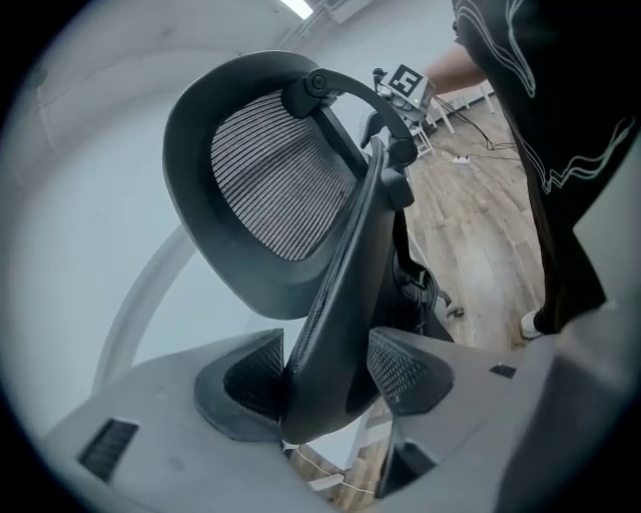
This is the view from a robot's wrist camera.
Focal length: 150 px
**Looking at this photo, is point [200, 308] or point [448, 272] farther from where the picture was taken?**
point [448, 272]

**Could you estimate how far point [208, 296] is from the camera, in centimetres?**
81.0 cm

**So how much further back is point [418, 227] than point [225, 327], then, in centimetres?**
47.1 cm

